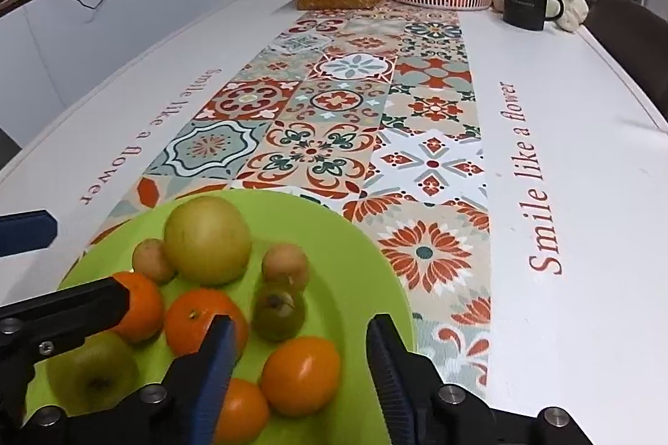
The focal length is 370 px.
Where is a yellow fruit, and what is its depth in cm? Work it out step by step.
Pixel: (207, 240)
Opposite edges: (185, 202), (229, 281)
Apparent size = √((229 - 185)² + (281 - 202)²) = 90 px
Actual size ≈ 5.1 cm
Depth = focal length × actual size / apparent size = 370 × 5.1 / 90 = 21.0 cm
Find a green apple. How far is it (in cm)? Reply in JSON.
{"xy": [93, 376], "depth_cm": 13.7}
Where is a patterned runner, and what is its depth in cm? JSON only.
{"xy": [354, 113], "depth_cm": 33.7}
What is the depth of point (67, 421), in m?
0.065
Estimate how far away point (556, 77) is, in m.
0.368
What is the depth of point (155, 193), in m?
0.292
